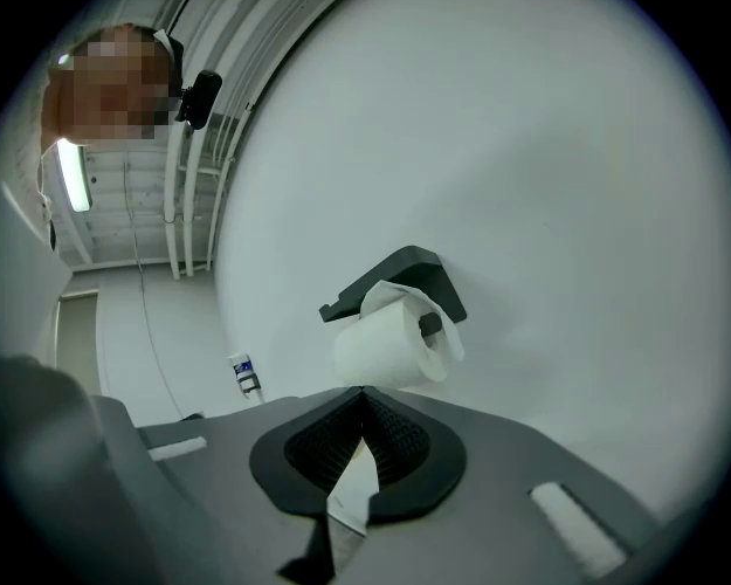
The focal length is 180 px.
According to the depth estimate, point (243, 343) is 93.6 cm from the camera.
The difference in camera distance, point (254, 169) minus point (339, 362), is 44.1 cm.
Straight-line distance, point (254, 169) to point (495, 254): 94.2 cm.
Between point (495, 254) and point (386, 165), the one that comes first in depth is point (495, 254).
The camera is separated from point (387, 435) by 7.6 cm.
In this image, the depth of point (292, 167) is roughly 41.5 cm.
